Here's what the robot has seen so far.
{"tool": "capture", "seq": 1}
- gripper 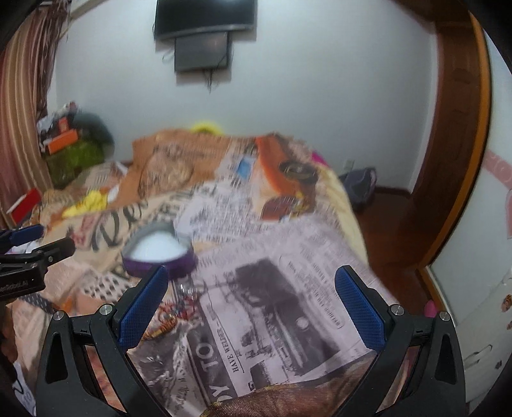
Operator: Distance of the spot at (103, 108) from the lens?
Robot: 121.5 cm
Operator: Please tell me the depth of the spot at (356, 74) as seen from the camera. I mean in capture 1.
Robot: 108.8 cm
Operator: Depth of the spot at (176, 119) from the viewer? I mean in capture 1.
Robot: 135.3 cm
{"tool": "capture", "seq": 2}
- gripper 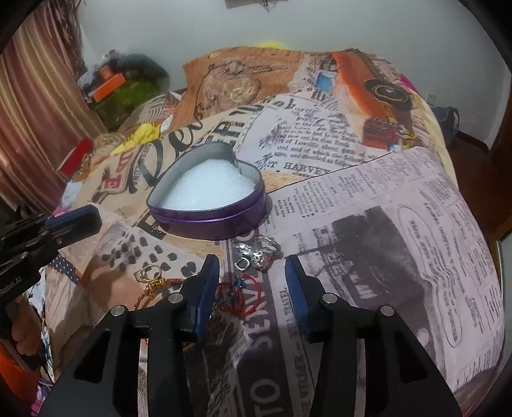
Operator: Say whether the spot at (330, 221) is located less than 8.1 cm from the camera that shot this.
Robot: no
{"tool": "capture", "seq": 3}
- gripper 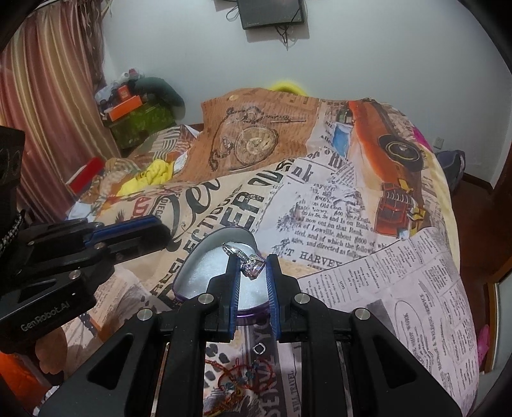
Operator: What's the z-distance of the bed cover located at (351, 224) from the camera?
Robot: 22.4 cm
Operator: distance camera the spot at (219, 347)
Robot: 14.5 cm
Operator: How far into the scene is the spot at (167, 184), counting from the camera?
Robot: 53.8 cm
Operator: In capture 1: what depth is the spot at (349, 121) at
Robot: 132.7 cm
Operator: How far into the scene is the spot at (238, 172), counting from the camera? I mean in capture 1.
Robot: 63.9 cm
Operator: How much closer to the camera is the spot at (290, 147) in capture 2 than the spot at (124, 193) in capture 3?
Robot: 30.9 cm
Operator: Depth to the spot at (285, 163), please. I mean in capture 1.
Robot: 71.6 cm
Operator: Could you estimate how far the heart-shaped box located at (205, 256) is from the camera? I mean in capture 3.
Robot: 20.6 cm
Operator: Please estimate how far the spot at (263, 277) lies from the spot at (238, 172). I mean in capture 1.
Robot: 45.1 cm
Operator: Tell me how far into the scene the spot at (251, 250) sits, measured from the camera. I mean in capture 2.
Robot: 15.1 cm
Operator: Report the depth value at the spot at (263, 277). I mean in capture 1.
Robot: 24.6 cm
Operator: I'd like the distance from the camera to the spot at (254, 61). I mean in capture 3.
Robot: 106.7 cm
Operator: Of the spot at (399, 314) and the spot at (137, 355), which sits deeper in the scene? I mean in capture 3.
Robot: the spot at (399, 314)
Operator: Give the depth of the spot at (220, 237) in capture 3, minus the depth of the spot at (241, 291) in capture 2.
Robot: 8.8 cm
